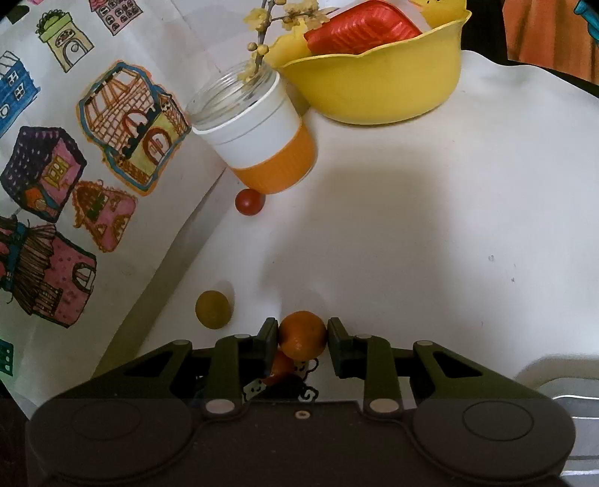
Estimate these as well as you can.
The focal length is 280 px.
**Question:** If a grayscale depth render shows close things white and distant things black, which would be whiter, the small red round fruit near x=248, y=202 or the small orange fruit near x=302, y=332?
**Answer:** the small orange fruit

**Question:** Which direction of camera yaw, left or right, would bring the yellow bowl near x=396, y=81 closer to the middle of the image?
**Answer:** right

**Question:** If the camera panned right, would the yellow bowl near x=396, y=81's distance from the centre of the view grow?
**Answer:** no

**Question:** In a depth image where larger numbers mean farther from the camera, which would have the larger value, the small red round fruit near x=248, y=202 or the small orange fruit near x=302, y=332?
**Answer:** the small red round fruit

